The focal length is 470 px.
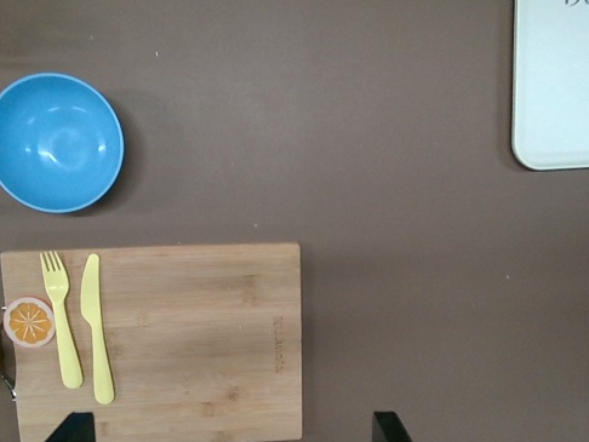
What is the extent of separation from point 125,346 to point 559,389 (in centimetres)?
53.3

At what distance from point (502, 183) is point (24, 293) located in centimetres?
55.5

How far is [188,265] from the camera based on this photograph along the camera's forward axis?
1.680 feet

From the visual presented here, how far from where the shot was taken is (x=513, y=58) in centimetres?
54.9

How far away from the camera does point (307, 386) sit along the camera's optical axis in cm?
55.5

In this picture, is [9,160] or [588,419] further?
[588,419]

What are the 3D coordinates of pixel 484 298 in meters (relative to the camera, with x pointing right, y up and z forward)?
(0.226, -0.093, 0.572)

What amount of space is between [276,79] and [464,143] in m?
0.225

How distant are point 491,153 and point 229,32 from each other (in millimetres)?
324

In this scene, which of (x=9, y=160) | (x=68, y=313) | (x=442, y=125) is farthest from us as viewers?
(x=442, y=125)

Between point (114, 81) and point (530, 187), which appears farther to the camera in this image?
point (530, 187)

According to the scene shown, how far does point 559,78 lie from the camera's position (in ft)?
1.826

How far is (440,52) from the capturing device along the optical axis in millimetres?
540

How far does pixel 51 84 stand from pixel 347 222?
34.0cm

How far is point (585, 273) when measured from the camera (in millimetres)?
585

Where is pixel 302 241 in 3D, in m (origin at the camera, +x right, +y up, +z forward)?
(0.008, -0.024, 0.539)

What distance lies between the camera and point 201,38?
19.93 inches

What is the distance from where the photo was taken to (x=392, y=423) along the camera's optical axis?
0.136 metres

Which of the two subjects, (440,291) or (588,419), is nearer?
(440,291)

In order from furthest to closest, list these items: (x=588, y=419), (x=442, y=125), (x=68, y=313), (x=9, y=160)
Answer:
(x=588, y=419) > (x=442, y=125) > (x=68, y=313) > (x=9, y=160)

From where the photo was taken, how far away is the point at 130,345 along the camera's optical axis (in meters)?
0.512

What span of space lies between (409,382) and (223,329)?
0.236m

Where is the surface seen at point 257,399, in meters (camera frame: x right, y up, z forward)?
(-0.043, -0.208, 0.535)
